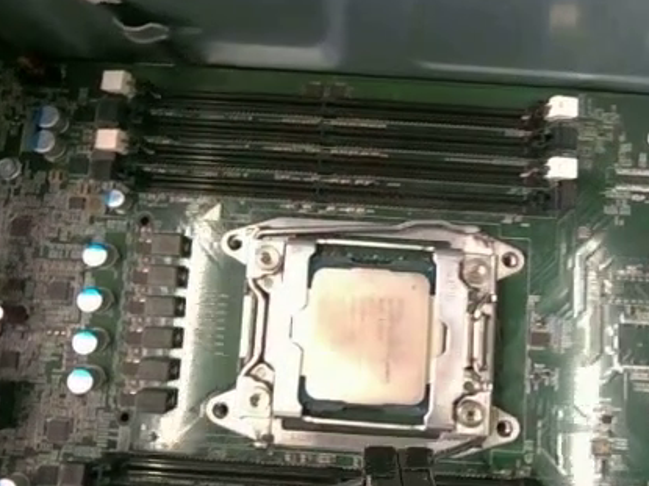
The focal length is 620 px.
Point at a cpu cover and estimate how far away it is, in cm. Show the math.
Location: (479, 324)
Edges: (357, 452), (366, 223)
Span in the image = √((366 - 357)² + (452 - 223)²) = 229 px
Actual span ≈ 7.6 cm
Depth = focal length × actual span / span in the image = 620 × 7.6 / 229 = 20.6 cm
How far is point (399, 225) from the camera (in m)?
0.208
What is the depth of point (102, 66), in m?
0.222
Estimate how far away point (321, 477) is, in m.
0.201
